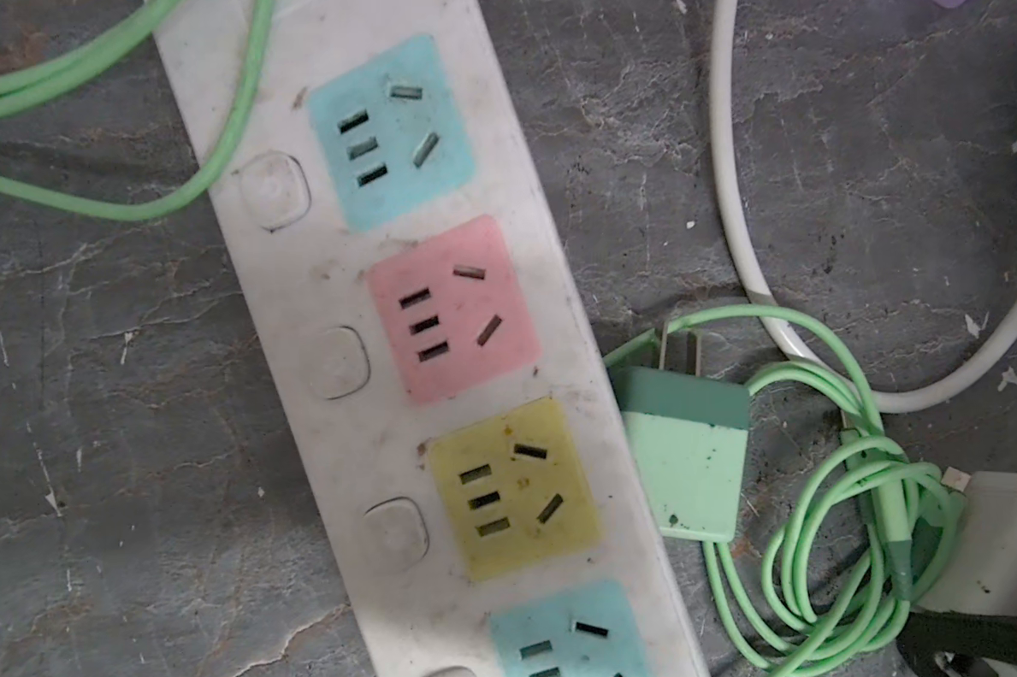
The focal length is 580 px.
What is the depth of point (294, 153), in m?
0.143
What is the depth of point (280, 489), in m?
0.169
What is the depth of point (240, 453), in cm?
16.7
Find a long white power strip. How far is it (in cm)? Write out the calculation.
Pixel: (388, 228)
Endpoints: (320, 513), (617, 411)
Span in the image = √((617 - 320)² + (513 - 411)²) = 314 px
True span ≈ 7.7 cm
Distance = focal length · true span / span in the image = 580 · 7.7 / 314 = 14.2 cm
